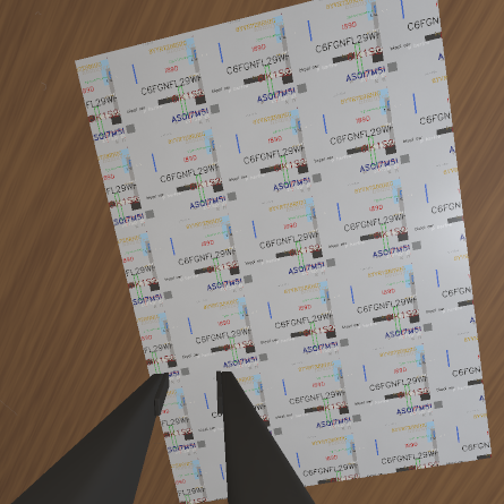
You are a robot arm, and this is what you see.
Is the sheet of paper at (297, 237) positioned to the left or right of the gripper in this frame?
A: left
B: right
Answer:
B
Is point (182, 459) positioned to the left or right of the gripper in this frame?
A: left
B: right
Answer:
A
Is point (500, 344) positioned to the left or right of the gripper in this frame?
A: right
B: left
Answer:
A
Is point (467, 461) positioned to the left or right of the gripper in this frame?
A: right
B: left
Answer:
A
